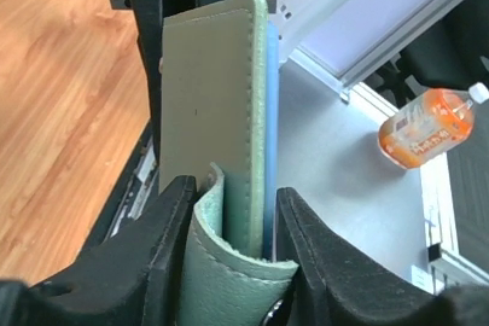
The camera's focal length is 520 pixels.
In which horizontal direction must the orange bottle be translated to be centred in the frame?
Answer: Left
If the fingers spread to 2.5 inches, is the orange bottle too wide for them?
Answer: Yep
